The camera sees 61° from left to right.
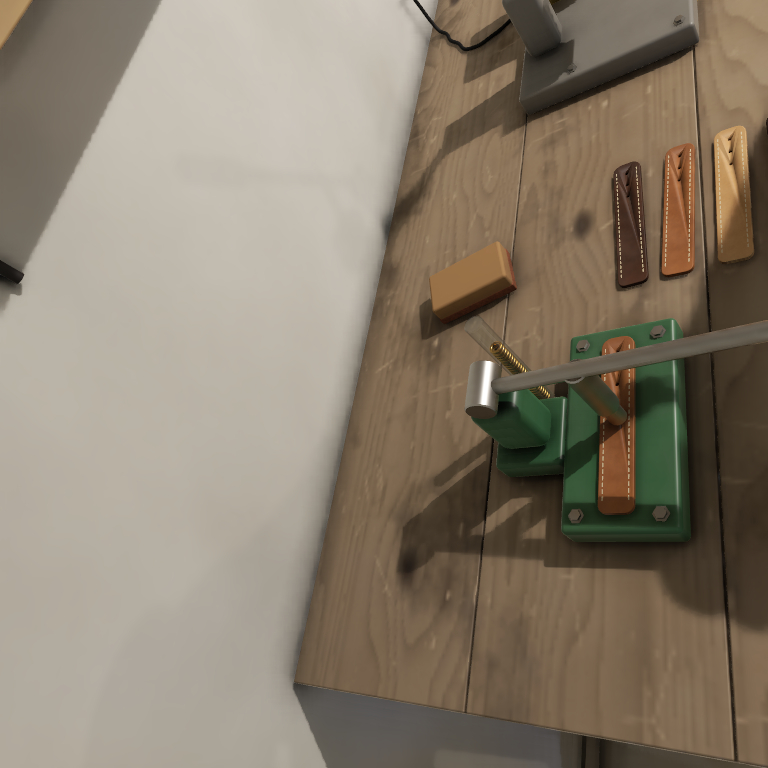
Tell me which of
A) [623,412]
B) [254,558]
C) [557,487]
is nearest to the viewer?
[623,412]

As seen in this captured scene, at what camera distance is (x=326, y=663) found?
683 mm

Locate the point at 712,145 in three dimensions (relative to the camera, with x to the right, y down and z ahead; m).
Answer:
(0.346, -0.251, 0.687)

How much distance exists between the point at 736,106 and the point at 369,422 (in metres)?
0.532

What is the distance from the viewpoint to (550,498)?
2.016 feet

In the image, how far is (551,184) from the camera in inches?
31.75

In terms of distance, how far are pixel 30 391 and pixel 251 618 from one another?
31.4 cm

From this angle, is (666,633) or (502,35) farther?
(502,35)

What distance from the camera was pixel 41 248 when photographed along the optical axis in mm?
556

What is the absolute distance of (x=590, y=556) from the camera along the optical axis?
1.860 ft

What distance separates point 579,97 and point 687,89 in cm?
14.4

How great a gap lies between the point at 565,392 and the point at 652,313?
113mm

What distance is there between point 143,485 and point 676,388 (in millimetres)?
481

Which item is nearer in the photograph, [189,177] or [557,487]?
[557,487]

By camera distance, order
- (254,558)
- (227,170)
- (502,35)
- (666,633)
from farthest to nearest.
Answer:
(502,35)
(227,170)
(254,558)
(666,633)

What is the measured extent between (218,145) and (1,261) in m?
0.299

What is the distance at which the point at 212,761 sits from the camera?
2.014 ft

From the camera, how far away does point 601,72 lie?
81.7 cm

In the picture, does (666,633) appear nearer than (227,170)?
Yes

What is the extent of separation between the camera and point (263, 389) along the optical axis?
733 millimetres

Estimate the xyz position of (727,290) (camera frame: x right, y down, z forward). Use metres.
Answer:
(0.317, -0.086, 0.603)

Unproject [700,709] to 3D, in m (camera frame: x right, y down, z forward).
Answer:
(0.227, 0.234, 0.469)

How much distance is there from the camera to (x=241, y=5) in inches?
31.37
